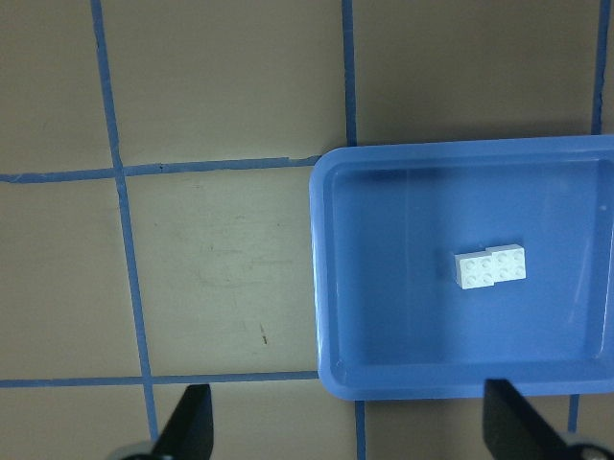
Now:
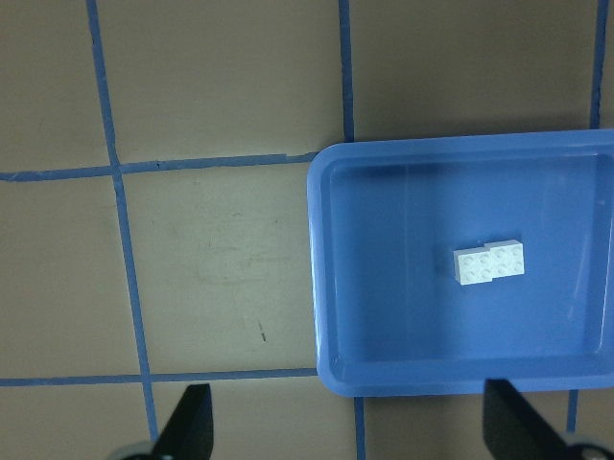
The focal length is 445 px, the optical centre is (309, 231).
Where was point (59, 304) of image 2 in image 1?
[61, 305]
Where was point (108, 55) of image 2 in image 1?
[113, 58]
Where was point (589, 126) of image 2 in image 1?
[590, 131]
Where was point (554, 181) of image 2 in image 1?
[555, 186]
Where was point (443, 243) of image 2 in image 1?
[444, 247]
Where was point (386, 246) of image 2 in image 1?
[387, 250]
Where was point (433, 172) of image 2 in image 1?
[435, 176]
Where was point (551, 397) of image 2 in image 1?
[552, 402]
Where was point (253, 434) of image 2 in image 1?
[254, 437]
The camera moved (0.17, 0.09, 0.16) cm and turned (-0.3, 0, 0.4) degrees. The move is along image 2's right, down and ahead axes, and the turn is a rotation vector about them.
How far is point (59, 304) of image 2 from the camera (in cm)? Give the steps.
Match in image 1: (61, 305)
Lens distortion: small
Without the rotation = (61, 305) rotated by (0.3, 0, -0.4) degrees = (62, 304)
Shift in x = 62 - 59 = 3 px, too small to triangulate
Estimated depth ≈ 49.3 cm
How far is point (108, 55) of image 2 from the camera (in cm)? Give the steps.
Match in image 1: (113, 58)
Lens distortion: small
Without the rotation = (113, 58) rotated by (0.3, 0, -0.4) degrees = (111, 57)
Shift in x = 111 - 108 = 3 px, too small to triangulate
Estimated depth ≈ 43.5 cm
